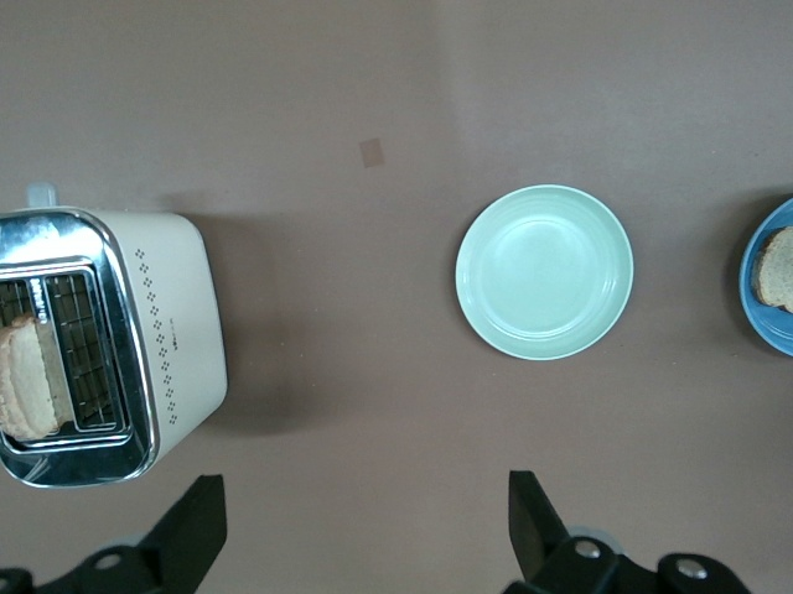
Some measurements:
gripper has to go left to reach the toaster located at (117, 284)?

yes

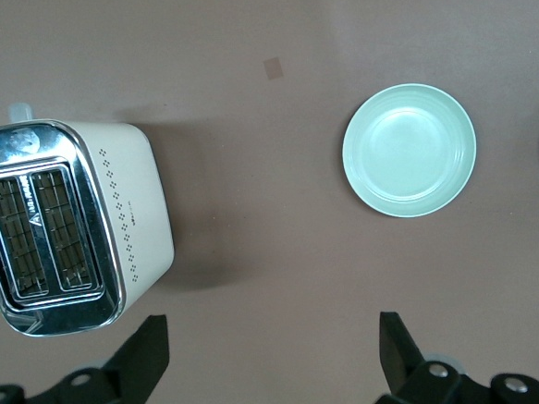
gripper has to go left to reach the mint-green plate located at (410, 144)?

no

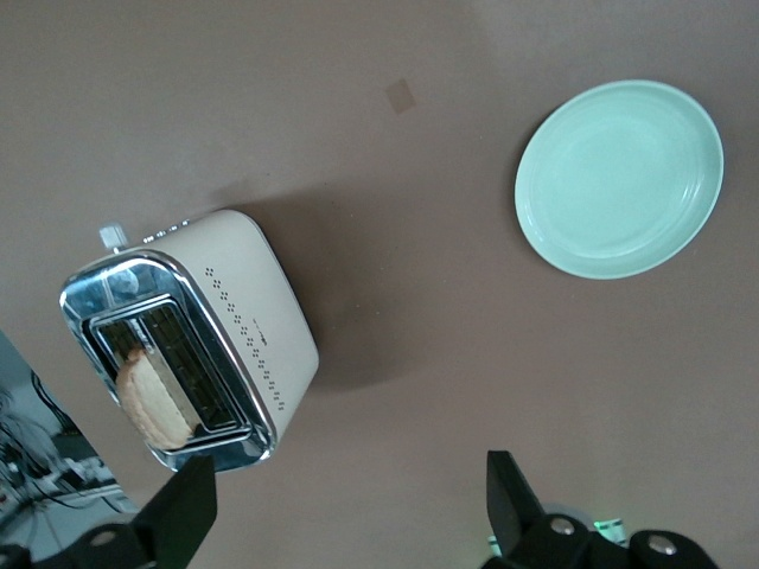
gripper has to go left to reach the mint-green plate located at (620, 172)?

no

